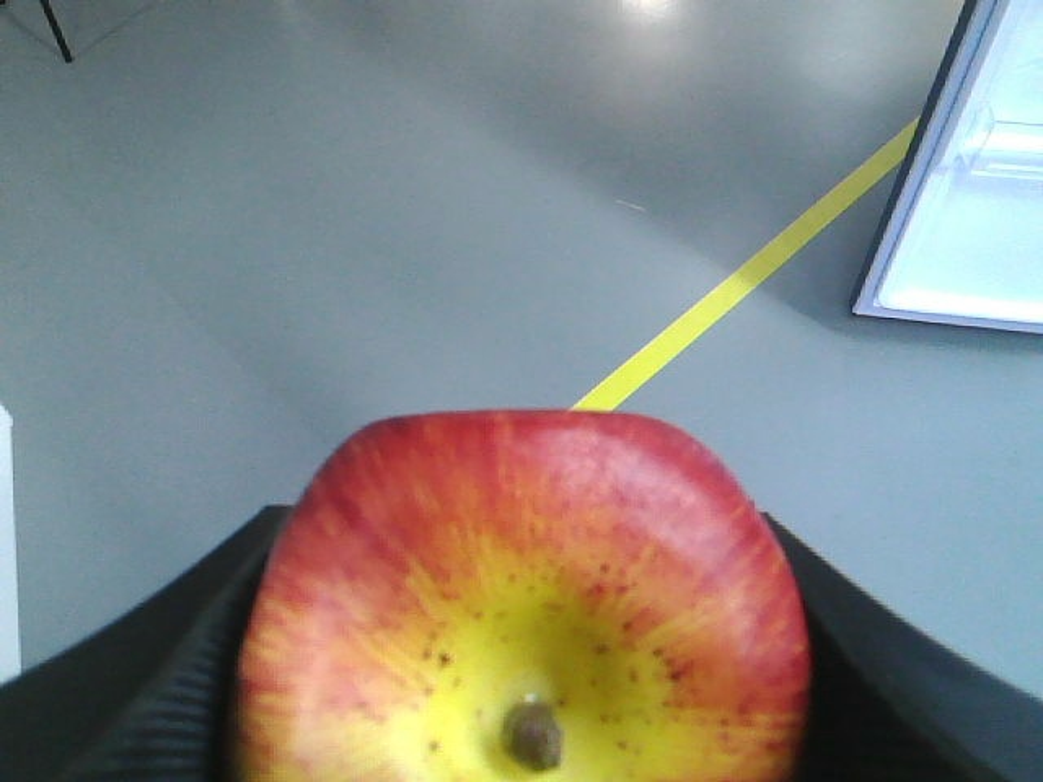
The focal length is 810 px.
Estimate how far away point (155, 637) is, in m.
0.082
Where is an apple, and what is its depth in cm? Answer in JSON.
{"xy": [506, 593], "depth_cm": 8.9}
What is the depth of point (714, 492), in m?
0.096
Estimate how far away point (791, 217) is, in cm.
164.0
